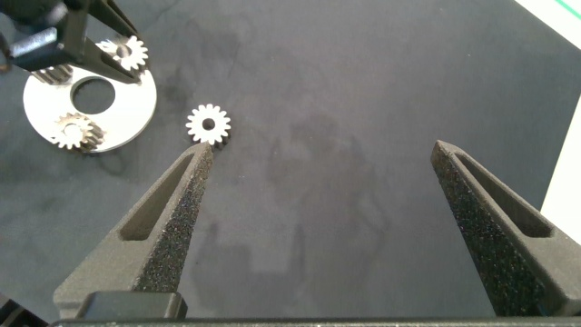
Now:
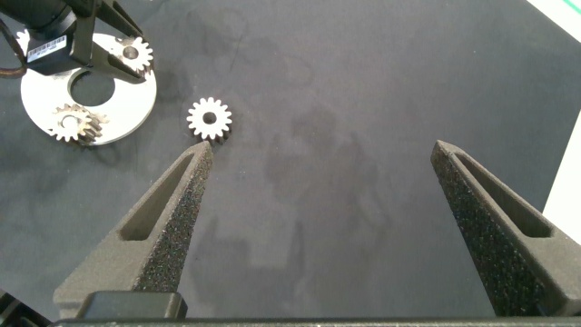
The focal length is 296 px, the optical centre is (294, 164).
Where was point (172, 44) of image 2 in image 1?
[171, 53]
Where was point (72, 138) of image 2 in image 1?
[74, 146]
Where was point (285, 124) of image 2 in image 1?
[283, 129]
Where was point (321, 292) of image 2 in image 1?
[322, 294]
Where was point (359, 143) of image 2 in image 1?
[357, 147]
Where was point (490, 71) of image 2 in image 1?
[485, 73]
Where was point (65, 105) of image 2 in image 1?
[68, 114]
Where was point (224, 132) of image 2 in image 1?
[223, 137]
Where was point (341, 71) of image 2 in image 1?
[338, 76]
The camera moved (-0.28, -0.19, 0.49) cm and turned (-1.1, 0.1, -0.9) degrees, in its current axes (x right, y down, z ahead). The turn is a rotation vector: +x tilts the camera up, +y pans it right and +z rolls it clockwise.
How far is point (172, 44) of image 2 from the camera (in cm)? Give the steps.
Match in image 1: (171, 53)
Lens distortion: small
Corrected for the turn = (171, 53) rotated by (1.1, -0.1, 0.9) degrees = (171, 44)
Shift in x = 171 - 172 = -1 px, too small to triangulate
Depth ≈ 37.9 cm
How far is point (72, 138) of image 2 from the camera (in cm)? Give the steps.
Match in image 1: (74, 146)
Lens distortion: small
Corrected for the turn = (74, 146) rotated by (1.1, -0.1, 0.9) degrees = (73, 137)
Shift in x = 73 - 72 = 1 px, too small to triangulate
Depth ≈ 31.5 cm
